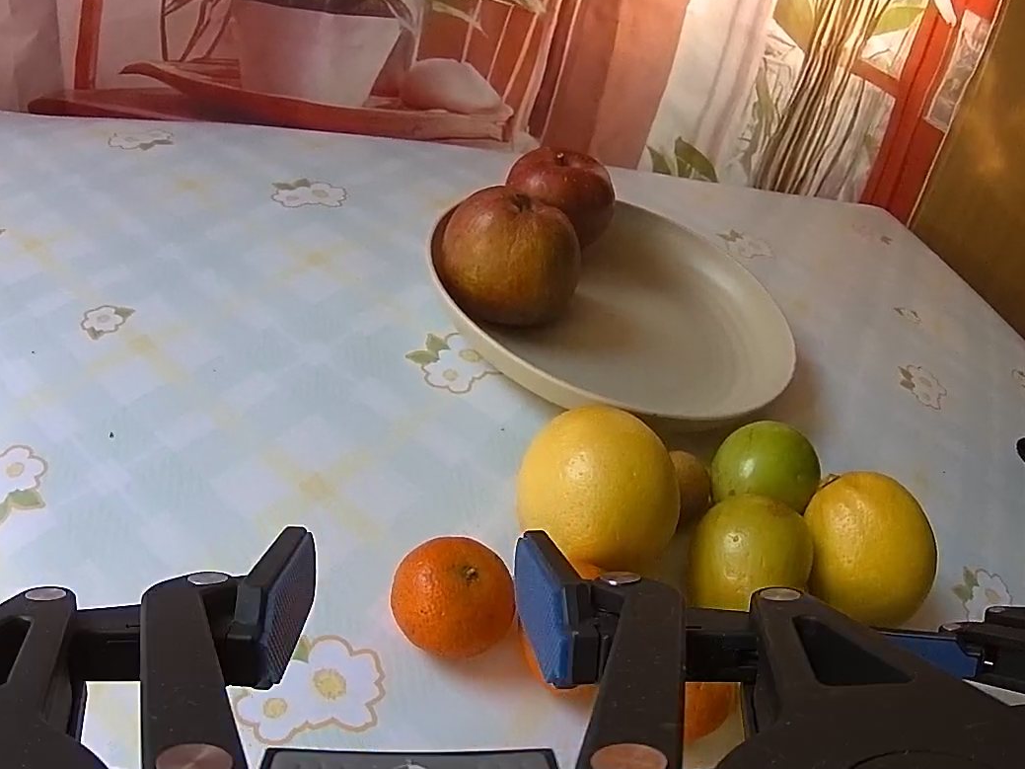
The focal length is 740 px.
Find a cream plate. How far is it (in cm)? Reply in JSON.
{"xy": [669, 329], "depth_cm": 37.3}
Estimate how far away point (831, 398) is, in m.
0.358
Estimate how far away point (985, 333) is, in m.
0.463
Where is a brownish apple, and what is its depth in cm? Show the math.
Location: (510, 253)
Edge pixels: (442, 233), (576, 287)
Apparent size = sqrt((576 - 442)**2 + (287 - 233)**2) = 144 px
Real size ~ 6.7 cm
Depth = focal length * real size / apparent size = 740 * 6.7 / 144 = 34.4 cm
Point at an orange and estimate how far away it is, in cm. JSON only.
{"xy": [450, 582], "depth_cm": 20.7}
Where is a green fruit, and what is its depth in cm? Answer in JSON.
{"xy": [762, 458], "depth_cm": 25.3}
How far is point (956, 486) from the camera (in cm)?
31.7
